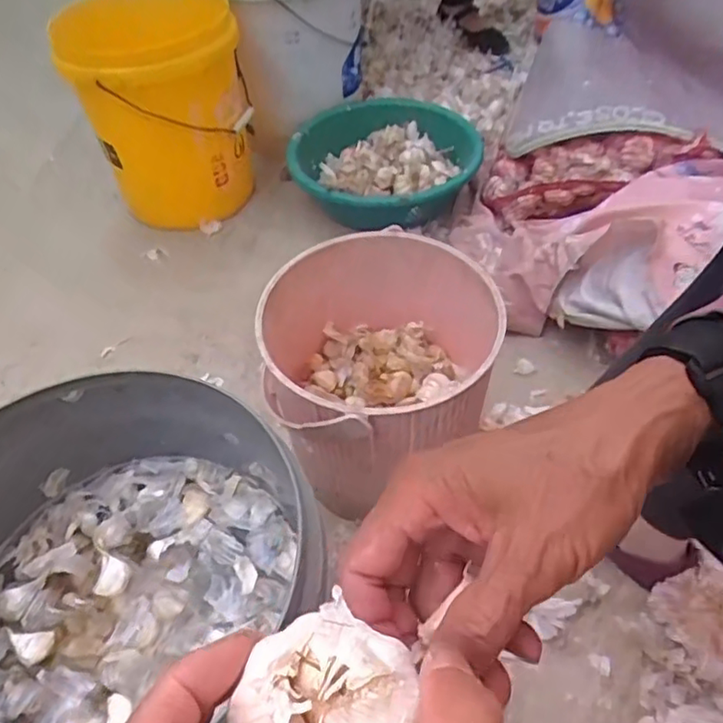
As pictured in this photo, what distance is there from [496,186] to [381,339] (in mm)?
514

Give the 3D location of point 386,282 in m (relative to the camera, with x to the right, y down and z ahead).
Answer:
(0.030, -0.096, 0.746)

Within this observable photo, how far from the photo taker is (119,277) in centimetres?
103.3

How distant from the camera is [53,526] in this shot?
0.515m

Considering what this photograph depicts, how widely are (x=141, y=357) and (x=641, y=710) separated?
76.6 cm

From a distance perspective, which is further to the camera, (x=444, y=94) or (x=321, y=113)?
(x=444, y=94)

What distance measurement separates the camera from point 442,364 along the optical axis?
76.1 centimetres

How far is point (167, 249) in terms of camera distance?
1094mm

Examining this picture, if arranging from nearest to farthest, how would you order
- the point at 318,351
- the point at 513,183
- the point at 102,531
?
the point at 102,531 → the point at 318,351 → the point at 513,183

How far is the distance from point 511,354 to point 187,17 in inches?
28.32

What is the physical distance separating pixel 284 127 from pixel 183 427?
89.3 cm

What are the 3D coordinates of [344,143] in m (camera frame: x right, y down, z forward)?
(-0.034, -0.425, 1.196)

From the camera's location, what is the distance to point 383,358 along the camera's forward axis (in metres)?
0.759

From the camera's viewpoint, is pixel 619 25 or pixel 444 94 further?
pixel 444 94

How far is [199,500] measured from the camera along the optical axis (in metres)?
0.522

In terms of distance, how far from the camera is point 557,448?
0.212 meters

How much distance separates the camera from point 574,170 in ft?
3.425

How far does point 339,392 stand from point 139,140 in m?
0.581

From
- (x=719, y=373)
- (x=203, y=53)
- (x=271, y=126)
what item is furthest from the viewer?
(x=271, y=126)

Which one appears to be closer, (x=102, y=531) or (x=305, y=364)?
(x=102, y=531)

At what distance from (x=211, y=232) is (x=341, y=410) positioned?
27.51 inches

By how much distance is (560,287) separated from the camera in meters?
0.845

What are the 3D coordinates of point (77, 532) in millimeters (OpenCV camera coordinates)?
(-238, 144, 517)
